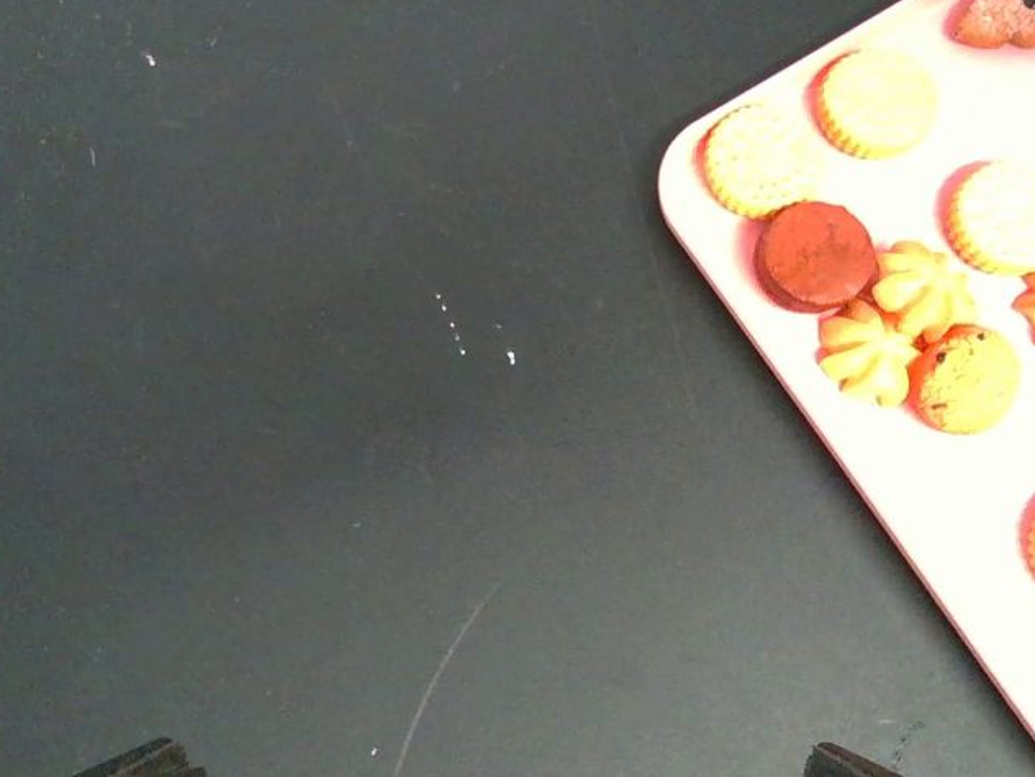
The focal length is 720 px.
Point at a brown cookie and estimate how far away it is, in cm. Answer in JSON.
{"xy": [814, 251], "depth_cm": 27.6}
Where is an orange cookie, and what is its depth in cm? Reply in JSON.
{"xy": [965, 371], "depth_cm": 26.5}
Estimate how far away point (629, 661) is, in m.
0.270
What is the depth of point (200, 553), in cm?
28.9
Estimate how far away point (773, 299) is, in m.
0.284
